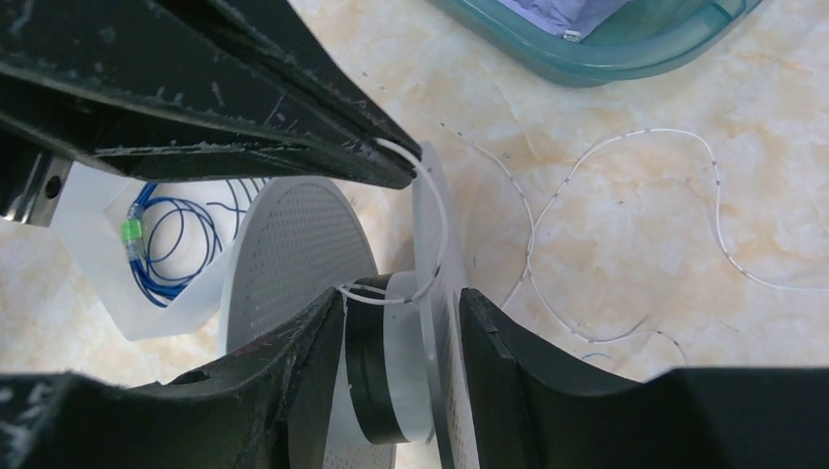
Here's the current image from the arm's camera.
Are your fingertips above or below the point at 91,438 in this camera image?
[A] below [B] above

B

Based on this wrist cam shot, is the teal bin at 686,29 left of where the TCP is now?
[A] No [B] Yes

A

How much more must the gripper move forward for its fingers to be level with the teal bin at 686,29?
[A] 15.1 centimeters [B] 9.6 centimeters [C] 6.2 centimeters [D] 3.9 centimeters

A

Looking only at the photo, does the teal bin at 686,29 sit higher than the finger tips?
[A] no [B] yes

B

